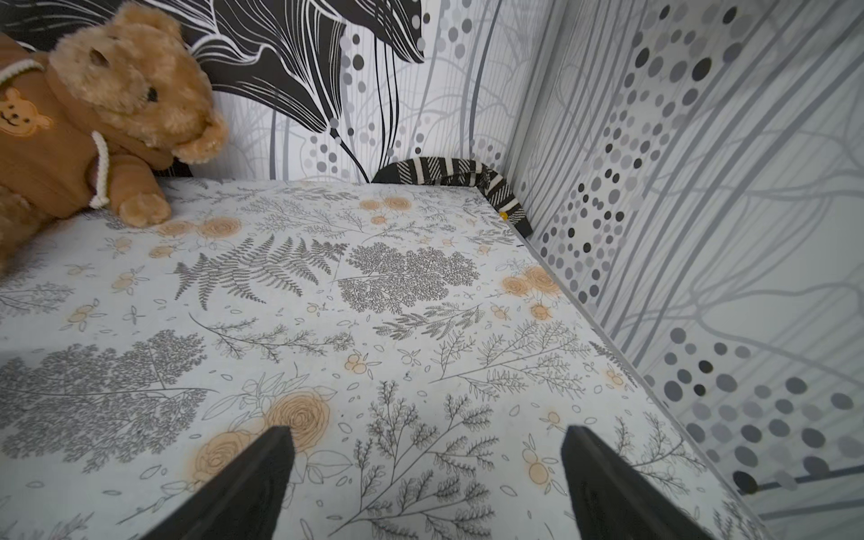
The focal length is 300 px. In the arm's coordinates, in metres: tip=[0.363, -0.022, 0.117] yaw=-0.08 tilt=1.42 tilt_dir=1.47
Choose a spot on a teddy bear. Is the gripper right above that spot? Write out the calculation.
Teddy bear: pixel (92, 117)
Spot straight below the gripper: below the picture
Offset right in the picture: about -0.320 m
Offset up in the picture: about 0.256 m
Picture right, in the arm's axes = (cos(yaw), sin(yaw)) = (cos(-0.08), sin(-0.08)) = (0.997, -0.080)
Picture up, in the arm's axes = (-sin(yaw), cos(yaw)) = (0.080, 0.997)
Move = offset right * picture right + offset up * picture up = -0.320 * (0.997, -0.080) + 0.256 * (0.080, 0.997) = (-0.299, 0.281) m
Goal = tip + move = (0.363, -0.022) + (-0.299, 0.281) = (0.064, 0.259) m
Distance to move = sqrt((-0.299)^2 + 0.281^2) = 0.410 m
Lined up (within 0.02 m)? 0.410 >= 0.02, so no
